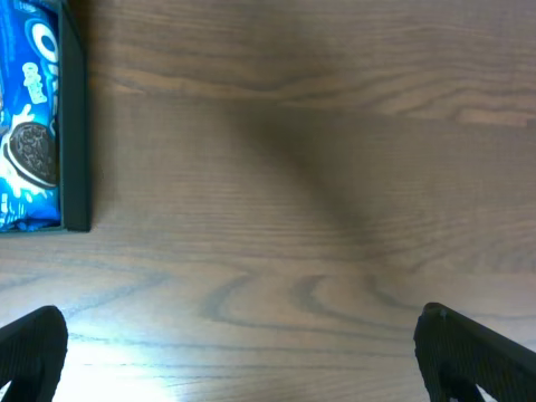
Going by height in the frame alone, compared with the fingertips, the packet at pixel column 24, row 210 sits higher.
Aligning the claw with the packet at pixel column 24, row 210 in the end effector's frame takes 14.3 centimeters to the left and 3.5 centimeters down.
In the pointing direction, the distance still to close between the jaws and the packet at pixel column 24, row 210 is 14.2 centimeters.
